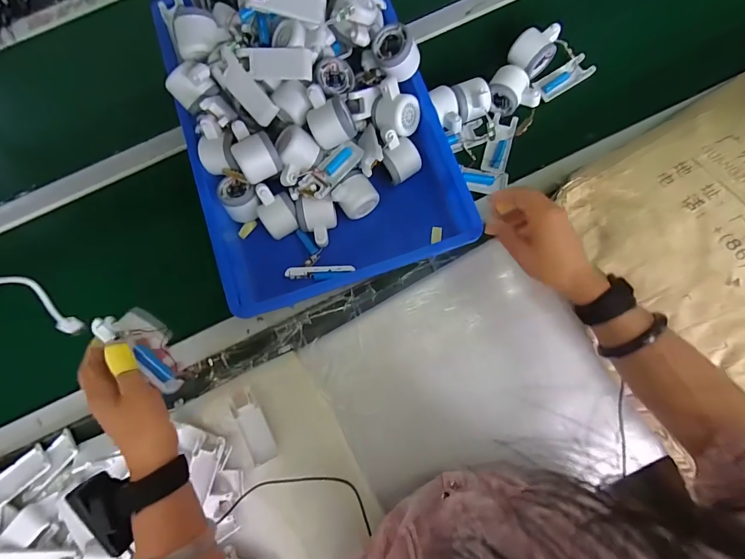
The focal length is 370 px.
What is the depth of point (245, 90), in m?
0.512
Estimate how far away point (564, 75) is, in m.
0.618
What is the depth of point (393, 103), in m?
0.535
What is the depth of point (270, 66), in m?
0.506
